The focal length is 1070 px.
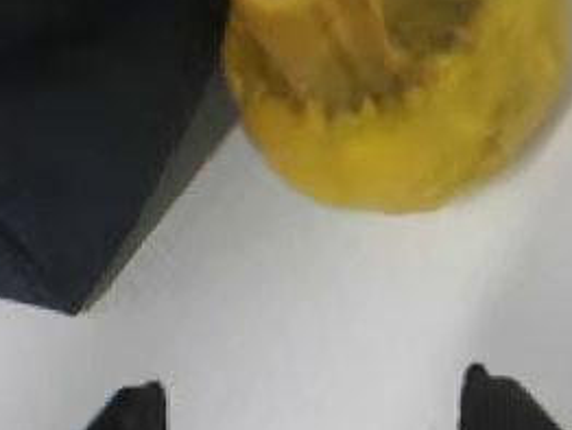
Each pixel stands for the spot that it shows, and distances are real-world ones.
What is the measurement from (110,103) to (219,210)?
4.9 centimetres

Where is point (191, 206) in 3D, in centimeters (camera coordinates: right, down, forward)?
(-2.3, -0.2, 26.4)

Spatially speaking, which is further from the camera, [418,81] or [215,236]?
[215,236]

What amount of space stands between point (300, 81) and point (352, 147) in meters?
0.018

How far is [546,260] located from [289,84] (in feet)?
0.238

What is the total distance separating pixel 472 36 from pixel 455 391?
0.262 feet

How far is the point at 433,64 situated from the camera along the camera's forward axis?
0.184 meters

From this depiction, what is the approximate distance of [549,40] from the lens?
19.9 centimetres

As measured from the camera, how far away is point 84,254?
0.809 ft

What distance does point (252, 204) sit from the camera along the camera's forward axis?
0.258 m

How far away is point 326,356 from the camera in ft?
0.787

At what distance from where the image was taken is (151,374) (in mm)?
257

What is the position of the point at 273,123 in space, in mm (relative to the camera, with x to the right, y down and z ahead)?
(-2, -17, 202)

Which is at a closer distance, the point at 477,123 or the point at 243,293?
the point at 477,123

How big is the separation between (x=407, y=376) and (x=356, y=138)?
64mm

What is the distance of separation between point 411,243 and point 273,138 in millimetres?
50

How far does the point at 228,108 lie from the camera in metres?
0.265

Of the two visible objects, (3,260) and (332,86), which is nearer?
(332,86)

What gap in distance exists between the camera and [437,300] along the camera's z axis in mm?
232

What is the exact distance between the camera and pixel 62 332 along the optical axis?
27.1cm

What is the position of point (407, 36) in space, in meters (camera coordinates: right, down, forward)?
(0.020, -0.030, 0.178)
